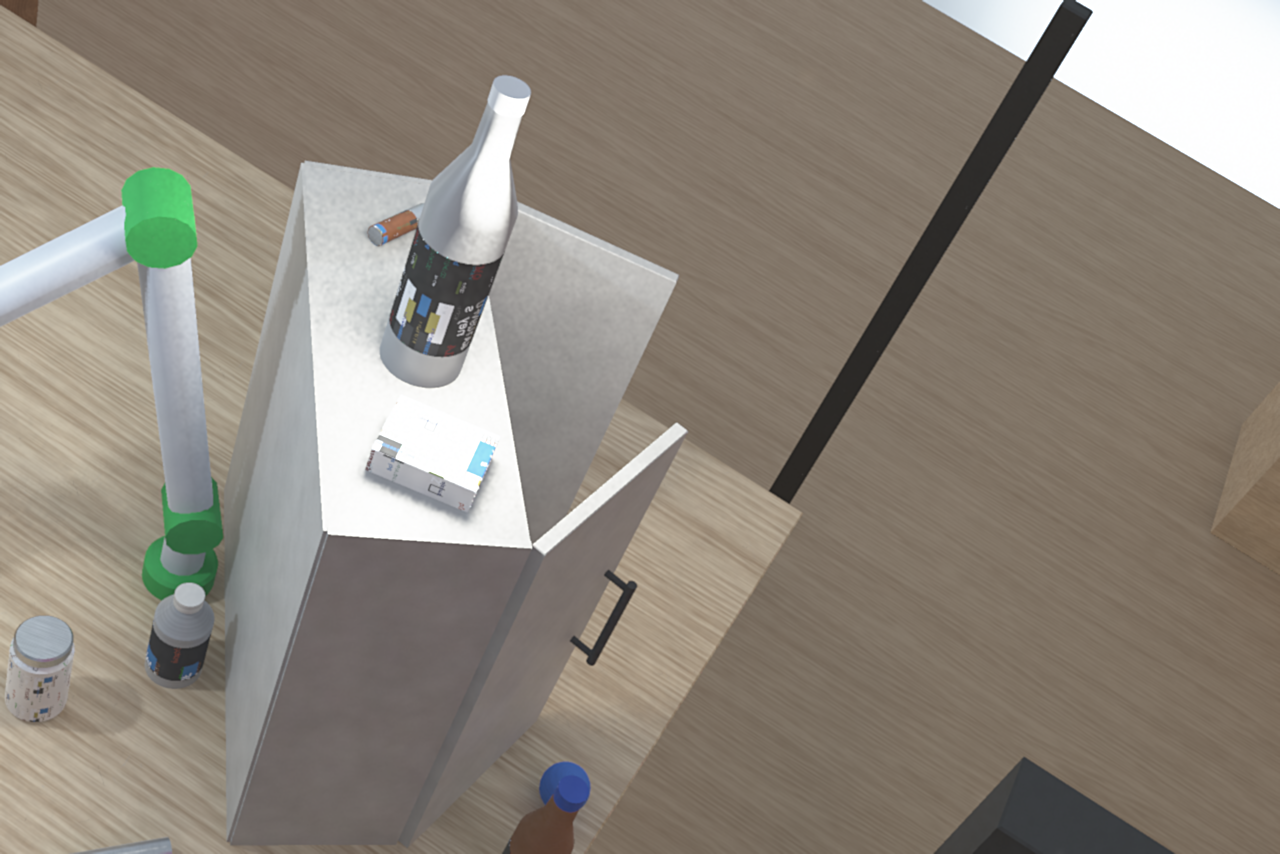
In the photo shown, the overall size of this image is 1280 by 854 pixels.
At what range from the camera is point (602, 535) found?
145.1 cm

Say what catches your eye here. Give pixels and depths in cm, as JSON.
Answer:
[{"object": "bottle", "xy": [179, 638], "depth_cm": 162.1}]

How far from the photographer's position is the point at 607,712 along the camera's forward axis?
1853 mm

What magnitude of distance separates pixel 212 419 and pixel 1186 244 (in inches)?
152.19

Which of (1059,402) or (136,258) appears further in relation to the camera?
(1059,402)

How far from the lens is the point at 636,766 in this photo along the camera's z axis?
181.5 cm

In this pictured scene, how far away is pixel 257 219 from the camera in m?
2.24

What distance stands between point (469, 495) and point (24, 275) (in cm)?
45.1

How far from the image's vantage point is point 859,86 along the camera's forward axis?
5010 millimetres

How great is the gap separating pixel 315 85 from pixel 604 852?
220.4 cm

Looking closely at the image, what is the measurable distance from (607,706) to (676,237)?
7.926 ft

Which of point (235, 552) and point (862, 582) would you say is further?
point (862, 582)

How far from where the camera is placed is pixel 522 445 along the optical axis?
5.982 ft

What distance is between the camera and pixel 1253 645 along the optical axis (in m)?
3.78

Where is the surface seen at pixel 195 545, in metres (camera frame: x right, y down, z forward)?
(-0.479, 0.128, 1.693)

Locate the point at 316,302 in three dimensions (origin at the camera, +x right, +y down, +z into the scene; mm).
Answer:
(-293, -113, 1422)

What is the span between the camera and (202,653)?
5.455 feet

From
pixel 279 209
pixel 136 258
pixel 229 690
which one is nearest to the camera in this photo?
pixel 136 258
